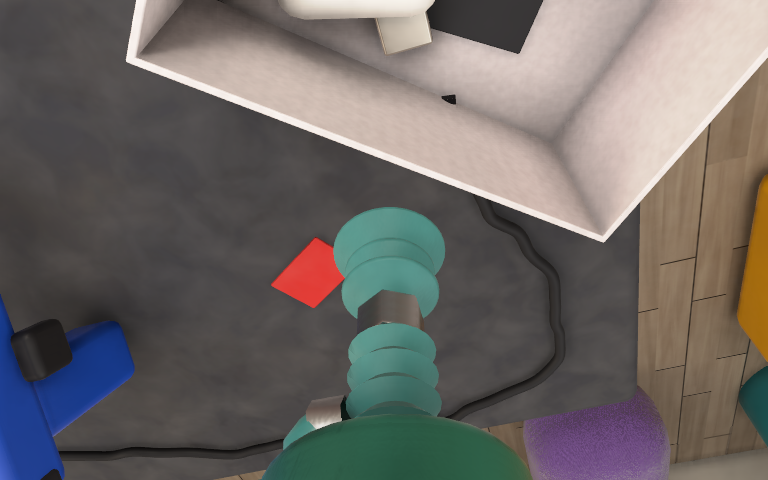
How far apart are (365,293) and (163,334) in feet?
1.457

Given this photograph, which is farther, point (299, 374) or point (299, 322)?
point (299, 374)

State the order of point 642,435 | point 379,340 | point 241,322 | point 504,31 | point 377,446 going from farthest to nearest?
1. point 642,435
2. point 241,322
3. point 504,31
4. point 379,340
5. point 377,446

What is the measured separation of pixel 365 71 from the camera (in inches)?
13.54

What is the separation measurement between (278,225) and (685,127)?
28.3cm

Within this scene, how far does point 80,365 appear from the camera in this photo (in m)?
0.421

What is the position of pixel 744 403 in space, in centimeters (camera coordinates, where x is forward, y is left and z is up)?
(178.6, -115.4, -52.3)

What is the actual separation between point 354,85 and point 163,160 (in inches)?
6.34

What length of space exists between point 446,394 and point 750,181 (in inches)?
43.76

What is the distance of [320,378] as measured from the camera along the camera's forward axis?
0.550 meters

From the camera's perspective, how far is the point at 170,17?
284 mm

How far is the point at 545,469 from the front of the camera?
5.158 feet

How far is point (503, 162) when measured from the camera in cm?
33.0

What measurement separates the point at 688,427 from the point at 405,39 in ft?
6.712

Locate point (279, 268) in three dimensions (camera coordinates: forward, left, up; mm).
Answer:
(461, 86, -24)

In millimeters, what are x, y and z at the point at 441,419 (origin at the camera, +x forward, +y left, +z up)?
(71, -7, -23)

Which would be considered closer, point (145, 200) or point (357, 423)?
point (357, 423)

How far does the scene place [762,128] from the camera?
121.5 centimetres

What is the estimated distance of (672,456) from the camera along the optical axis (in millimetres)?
2031

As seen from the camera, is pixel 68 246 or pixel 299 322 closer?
pixel 68 246

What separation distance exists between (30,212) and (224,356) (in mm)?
204

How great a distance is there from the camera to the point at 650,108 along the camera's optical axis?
308 mm

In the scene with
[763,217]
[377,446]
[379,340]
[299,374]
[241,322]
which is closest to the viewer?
[377,446]
